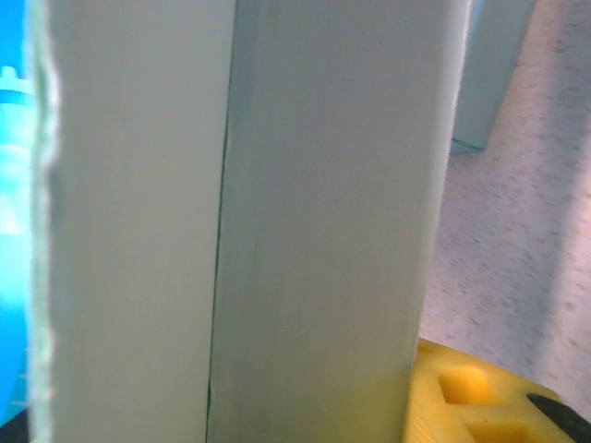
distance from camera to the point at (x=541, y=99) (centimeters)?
That's 24.9 cm.
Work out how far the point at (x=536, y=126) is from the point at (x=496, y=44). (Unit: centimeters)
About 8.1 cm, straight-line.
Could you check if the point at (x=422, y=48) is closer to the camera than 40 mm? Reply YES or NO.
NO
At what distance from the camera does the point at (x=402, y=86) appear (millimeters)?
Close to 57 mm.
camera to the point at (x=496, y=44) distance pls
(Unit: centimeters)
It's 28.0 cm away.
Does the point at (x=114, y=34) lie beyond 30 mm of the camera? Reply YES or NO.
YES
